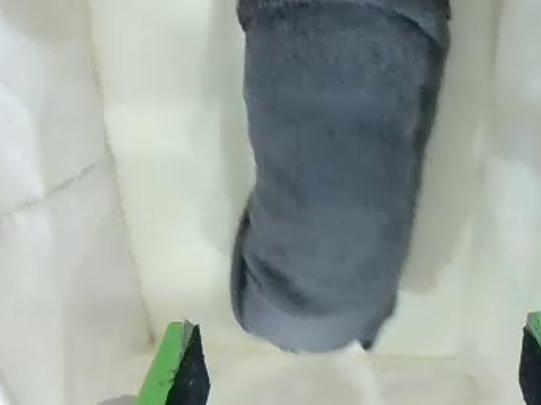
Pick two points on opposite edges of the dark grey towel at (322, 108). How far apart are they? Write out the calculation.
Physical size ≈ 7.1 cm
Opposite edges: (245, 107), (434, 111)
Size in the image = √((434 − 245)² + (111 − 107)²) = 189 px
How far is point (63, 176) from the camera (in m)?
0.243
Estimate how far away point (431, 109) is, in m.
0.218
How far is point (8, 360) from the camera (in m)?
0.195
